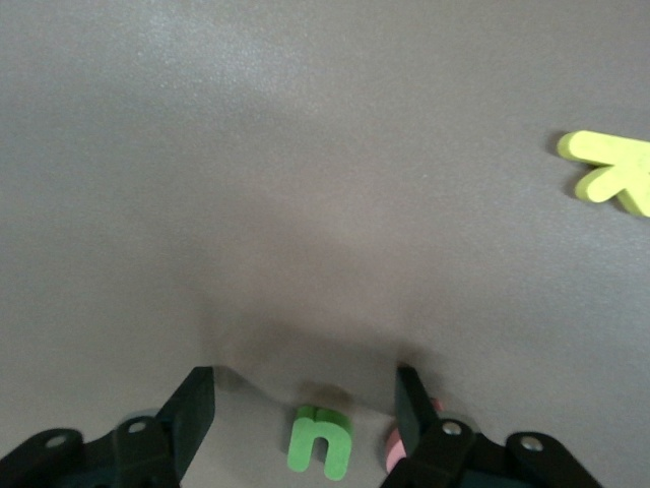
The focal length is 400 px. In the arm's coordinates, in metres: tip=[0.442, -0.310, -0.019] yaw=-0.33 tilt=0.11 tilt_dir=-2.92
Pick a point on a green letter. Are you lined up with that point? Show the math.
Green letter: at (337, 461)
Spot straight below the gripper: (303, 397)
Gap right in the image ≈ 0.015 m
Gap up in the image ≈ -0.016 m
Image right, in the arm's axes = (cos(yaw), sin(yaw)) = (cos(-0.33), sin(-0.33)) = (0.946, -0.324)
Image up, in the arm's axes = (-sin(yaw), cos(yaw)) = (0.324, 0.946)
Move = gap right × image right + gap up × image up = 0.015 × (0.946, -0.324) + (-0.016) × (0.324, 0.946) = (0.009, -0.020) m
New position = tip + move = (0.442, -0.310) + (0.009, -0.020) = (0.451, -0.330) m
Length of the move = √(0.009² + (-0.020)²) = 0.022 m
Lined up (within 0.02 m)? 0.022 ≥ 0.02, so no
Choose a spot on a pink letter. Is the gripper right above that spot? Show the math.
Pink letter: at (398, 443)
Spot straight below the gripper: (303, 397)
Gap right in the image ≈ 0.038 m
Gap up in the image ≈ -0.007 m
Image right, in the arm's axes = (cos(yaw), sin(yaw)) = (cos(-0.33), sin(-0.33)) = (0.946, -0.324)
Image up, in the arm's axes = (-sin(yaw), cos(yaw)) = (0.324, 0.946)
Move = gap right × image right + gap up × image up = 0.038 × (0.946, -0.324) + (-0.007) × (0.324, 0.946) = (0.034, -0.019) m
New position = tip + move = (0.442, -0.310) + (0.034, -0.019) = (0.476, -0.329) m
Length of the move = √(0.034² + (-0.019)²) = 0.039 m
Lined up (within 0.02 m)? 0.039 ≥ 0.02, so no
